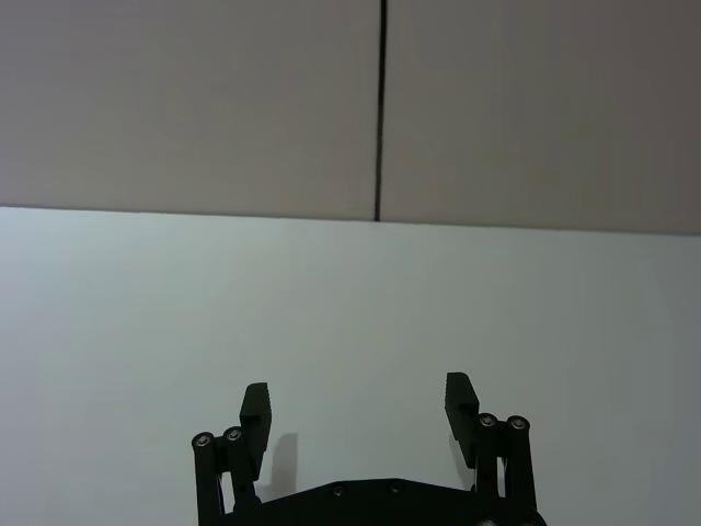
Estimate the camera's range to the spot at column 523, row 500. around 121mm
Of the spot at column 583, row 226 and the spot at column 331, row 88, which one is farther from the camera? the spot at column 583, row 226
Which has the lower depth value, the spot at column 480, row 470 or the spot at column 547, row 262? the spot at column 480, row 470
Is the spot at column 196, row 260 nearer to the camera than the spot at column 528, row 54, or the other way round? the spot at column 528, row 54
